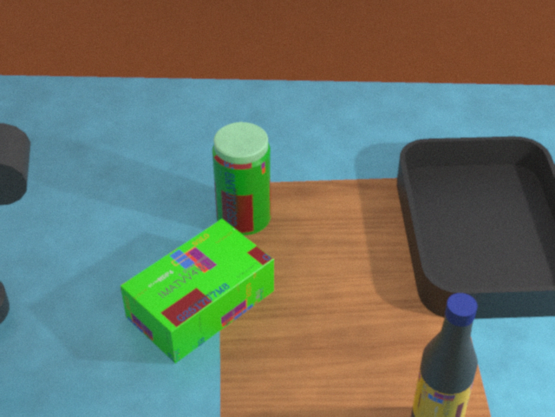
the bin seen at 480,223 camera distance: 1315 millimetres.
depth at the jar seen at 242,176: 1214 millimetres.
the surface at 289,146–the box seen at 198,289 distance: 380 millimetres.
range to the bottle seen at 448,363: 951 millimetres.
